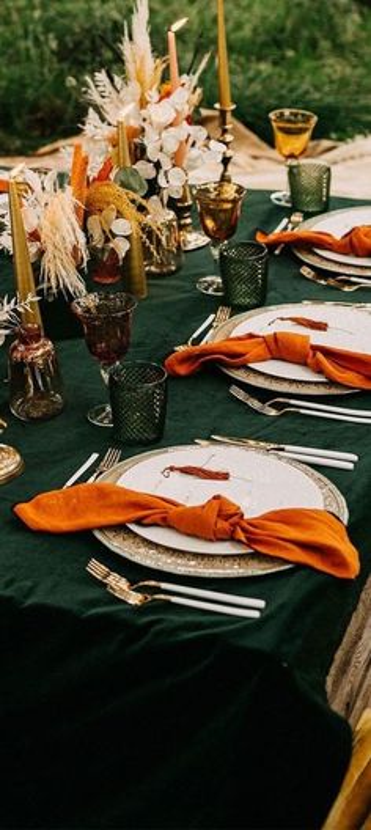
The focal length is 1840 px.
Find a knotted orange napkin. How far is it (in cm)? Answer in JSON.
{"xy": [200, 521], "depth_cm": 233.5}
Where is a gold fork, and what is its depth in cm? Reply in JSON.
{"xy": [168, 587], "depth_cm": 228.5}
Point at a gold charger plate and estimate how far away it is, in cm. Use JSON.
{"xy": [203, 561], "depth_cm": 231.4}
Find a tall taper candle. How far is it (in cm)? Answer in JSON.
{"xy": [22, 258], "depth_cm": 267.0}
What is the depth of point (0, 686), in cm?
234.1
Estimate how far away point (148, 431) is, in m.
2.604
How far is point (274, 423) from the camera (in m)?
2.672
